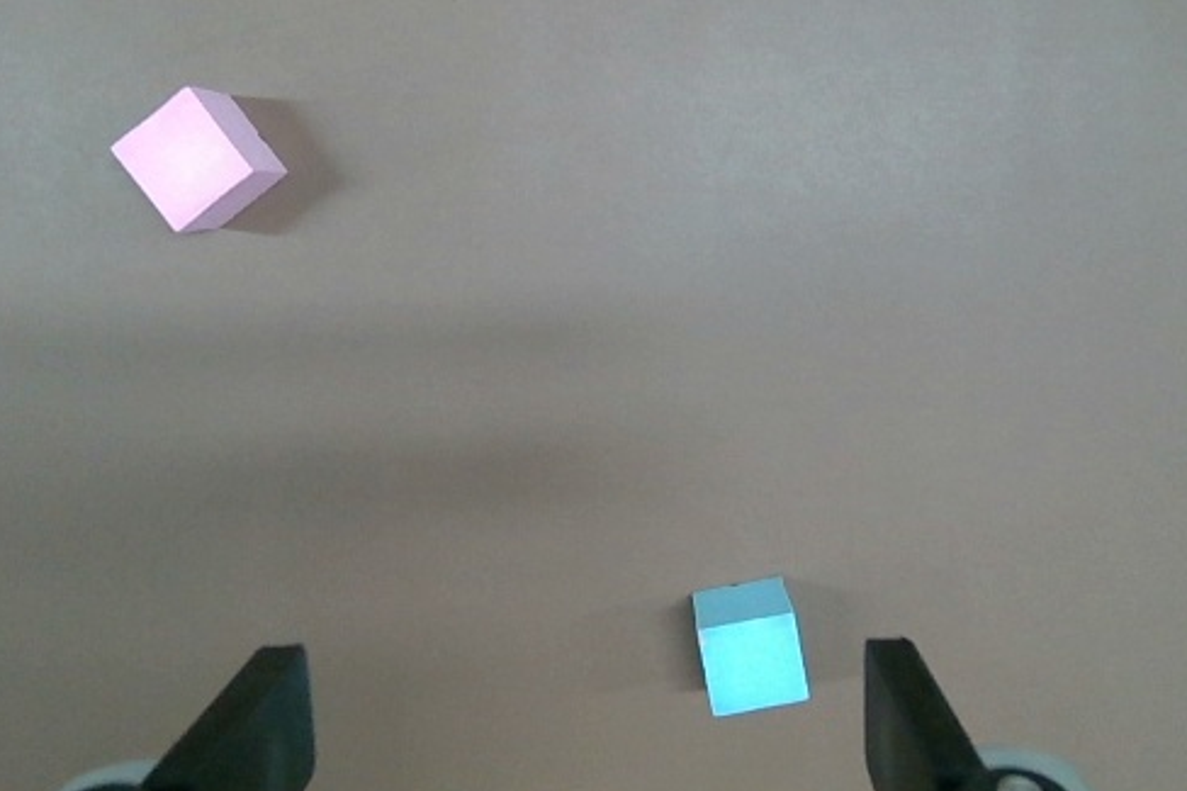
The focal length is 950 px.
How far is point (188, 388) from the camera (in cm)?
62.1
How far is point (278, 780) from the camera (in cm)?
13.7
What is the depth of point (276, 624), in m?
0.640
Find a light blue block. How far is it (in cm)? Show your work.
Location: (745, 651)
Edges: (739, 585), (762, 710)
Size in the image = √((762 − 739)² + (710 − 585)²) = 127 px
True size ≈ 7.8 cm
Distance = focal length × true size / size in the image = 950 × 7.8 / 127 = 58.3 cm
